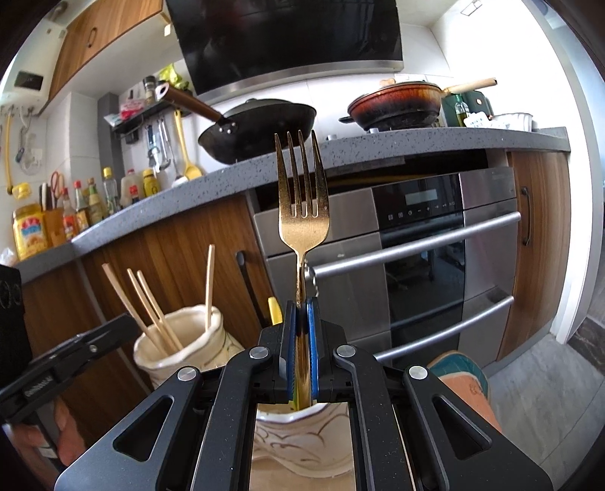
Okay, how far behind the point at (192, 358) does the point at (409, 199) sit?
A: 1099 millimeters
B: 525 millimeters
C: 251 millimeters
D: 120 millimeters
C
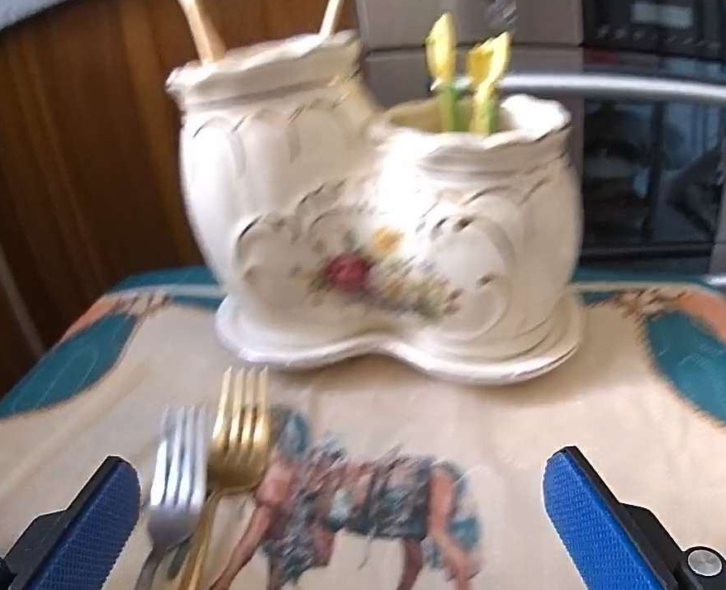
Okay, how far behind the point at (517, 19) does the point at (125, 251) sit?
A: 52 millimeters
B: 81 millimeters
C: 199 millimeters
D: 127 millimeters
D
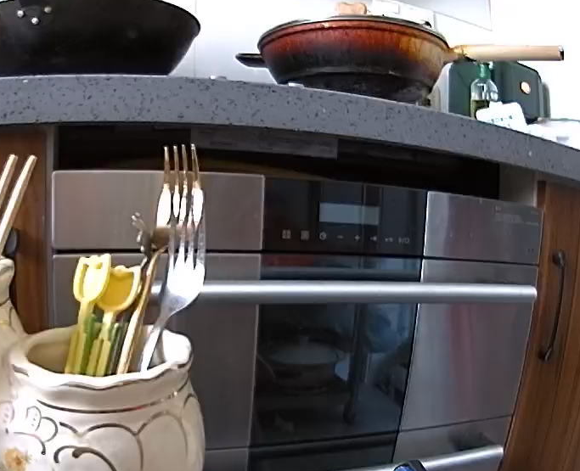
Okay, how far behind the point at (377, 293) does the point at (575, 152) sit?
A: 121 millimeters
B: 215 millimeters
A
